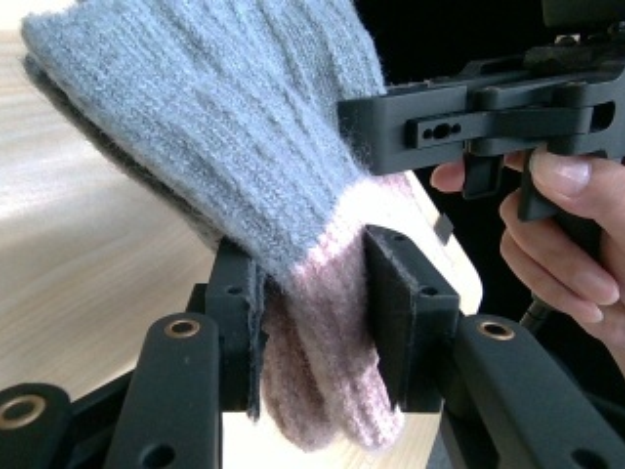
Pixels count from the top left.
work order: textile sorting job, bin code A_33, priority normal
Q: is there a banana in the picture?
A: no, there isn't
Q: closest to cam between the point at (321, 342) and the spot at pixel (584, 73)?
A: I'd say the point at (321, 342).
Q: How far away from the viewer does the spot at pixel (30, 169) sit?
A: Depth: 0.178 m.
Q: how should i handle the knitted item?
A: grip it gently so the knit doesn't snag or stretch.
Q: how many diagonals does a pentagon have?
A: five
Q: What's the length of the vector from the point at (321, 342) to the spot at pixel (584, 73)?
A: Close to 0.123 m.
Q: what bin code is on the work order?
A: A_33
Q: Estimate the distance from the camera to the spot at pixel (379, 354).
A: Approximately 0.091 m.
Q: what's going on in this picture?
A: a black gripper holds a fuzzy grey-blue and pink knitted item over a pale wooden surface, while a hand works a second black gripper at the right.
